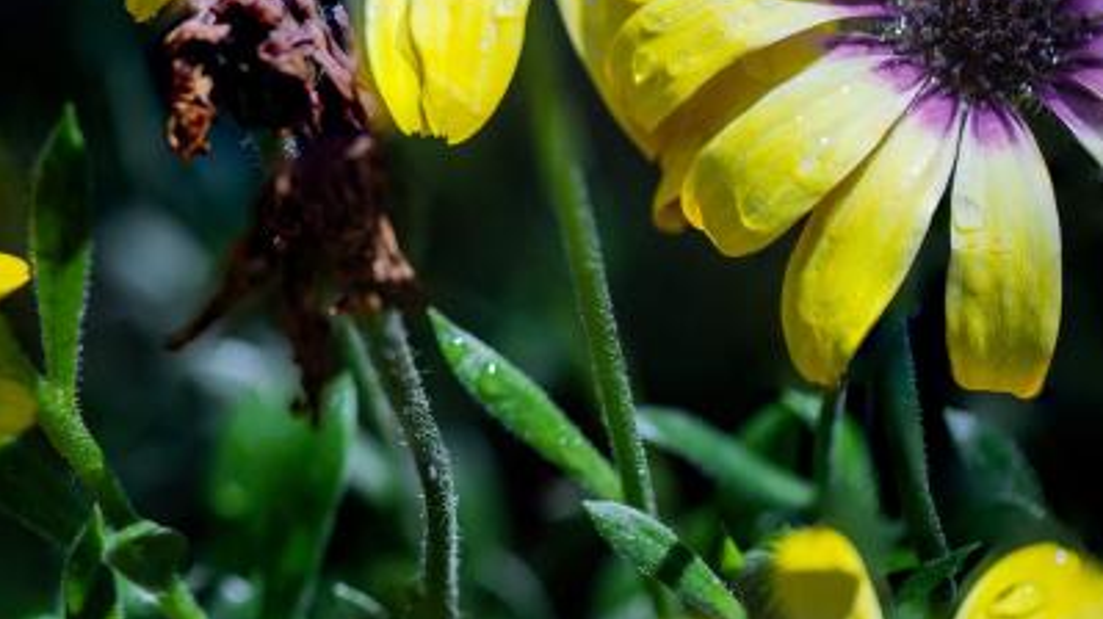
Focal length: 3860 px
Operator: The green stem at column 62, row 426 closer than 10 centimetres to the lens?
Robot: no
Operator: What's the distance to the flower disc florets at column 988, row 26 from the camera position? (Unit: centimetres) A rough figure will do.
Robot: Looks like 26 centimetres.
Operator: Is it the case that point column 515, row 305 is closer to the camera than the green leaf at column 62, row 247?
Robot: no
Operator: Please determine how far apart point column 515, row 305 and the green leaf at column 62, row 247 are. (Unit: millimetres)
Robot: That's roughly 89 millimetres.
